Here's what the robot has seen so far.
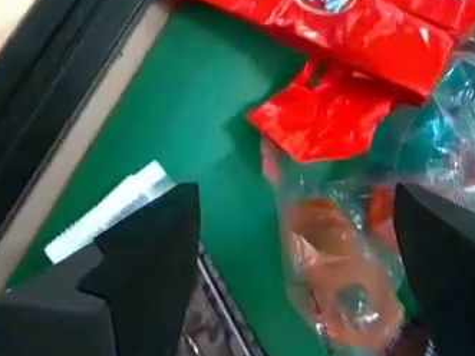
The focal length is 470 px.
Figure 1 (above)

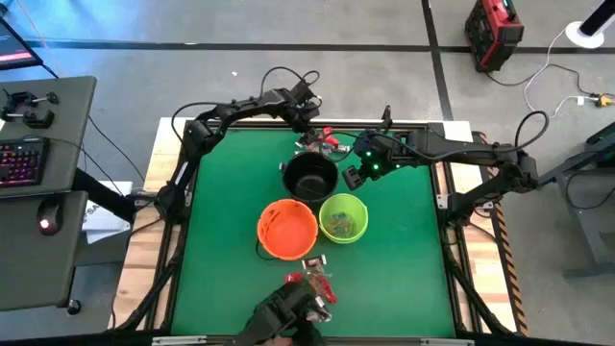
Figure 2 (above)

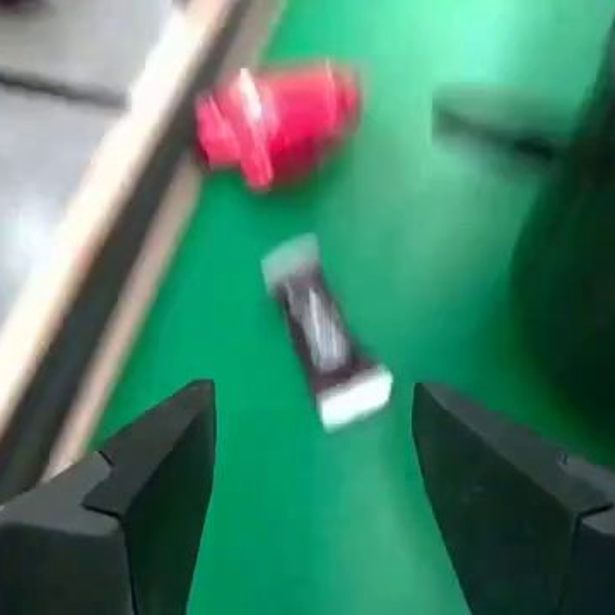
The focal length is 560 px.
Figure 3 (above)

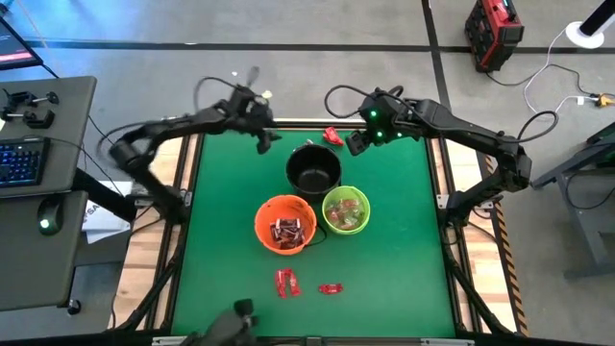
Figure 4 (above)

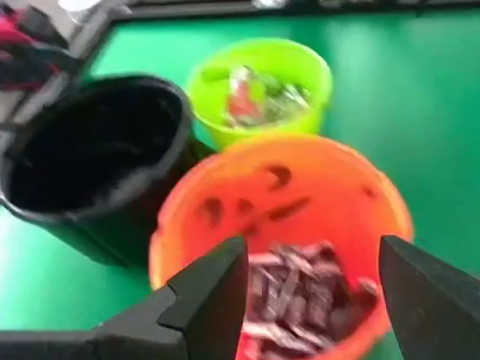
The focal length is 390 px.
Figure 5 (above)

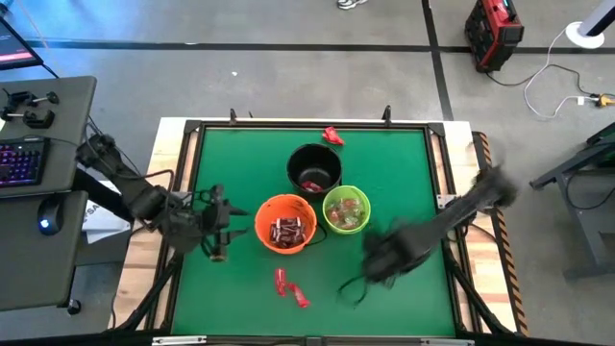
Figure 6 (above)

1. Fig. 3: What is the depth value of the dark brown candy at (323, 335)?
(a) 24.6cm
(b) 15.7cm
(a) 24.6cm
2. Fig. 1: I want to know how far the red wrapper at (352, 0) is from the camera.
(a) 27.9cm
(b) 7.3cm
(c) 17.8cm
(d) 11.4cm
(d) 11.4cm
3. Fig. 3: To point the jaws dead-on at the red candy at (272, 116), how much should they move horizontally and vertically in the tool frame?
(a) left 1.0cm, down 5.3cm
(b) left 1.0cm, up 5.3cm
(b) left 1.0cm, up 5.3cm
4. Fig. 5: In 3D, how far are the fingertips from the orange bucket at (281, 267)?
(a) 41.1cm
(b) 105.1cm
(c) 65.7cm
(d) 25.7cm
(d) 25.7cm
